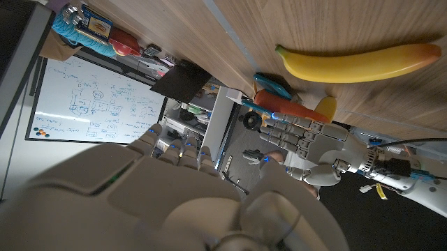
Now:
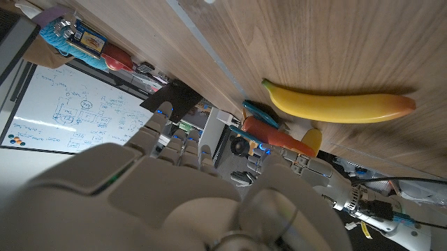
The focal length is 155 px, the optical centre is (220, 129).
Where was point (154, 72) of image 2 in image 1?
[160, 54]
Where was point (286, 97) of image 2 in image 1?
[300, 62]
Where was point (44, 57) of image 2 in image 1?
[53, 50]
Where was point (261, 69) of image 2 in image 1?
[275, 34]
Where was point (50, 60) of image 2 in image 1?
[59, 52]
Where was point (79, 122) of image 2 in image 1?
[93, 112]
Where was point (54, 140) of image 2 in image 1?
[73, 130]
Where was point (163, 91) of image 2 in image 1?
[170, 74]
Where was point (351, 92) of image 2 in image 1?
[371, 48]
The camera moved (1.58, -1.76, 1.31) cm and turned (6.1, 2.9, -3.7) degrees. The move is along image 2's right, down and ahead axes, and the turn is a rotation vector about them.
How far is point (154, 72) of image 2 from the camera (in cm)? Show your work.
Same point in image 1: (160, 54)
Lens distortion: small, but non-square pixels can throw off triangulation
Estimated depth: about 80.7 cm
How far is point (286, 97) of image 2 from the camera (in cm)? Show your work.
Same point in image 1: (300, 62)
Lens distortion: small, but non-square pixels can throw off triangulation
Estimated depth: about 27.0 cm
